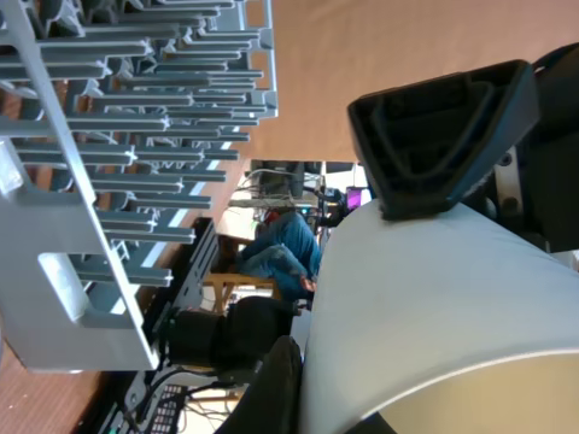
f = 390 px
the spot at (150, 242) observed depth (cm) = 42.5
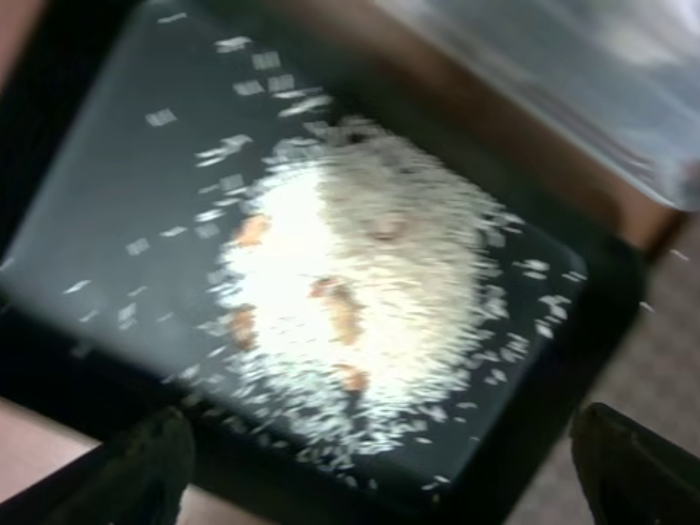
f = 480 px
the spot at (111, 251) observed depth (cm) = 22.4
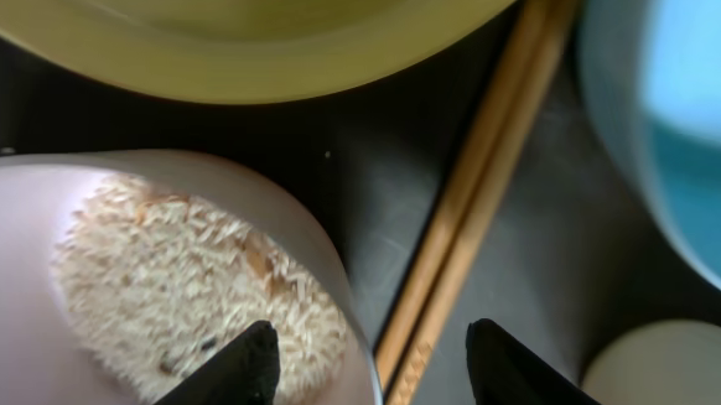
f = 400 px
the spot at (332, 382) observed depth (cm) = 13.1
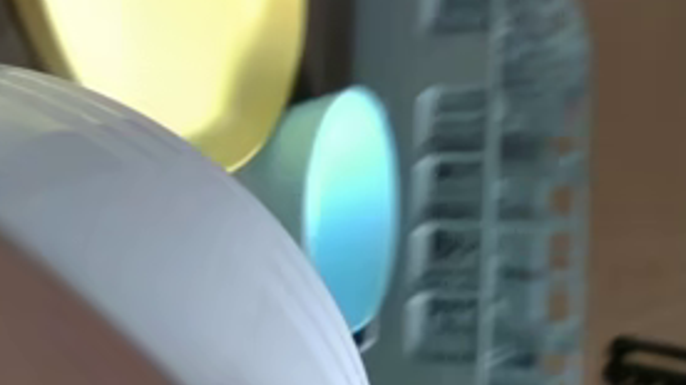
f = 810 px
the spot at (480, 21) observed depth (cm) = 46.7
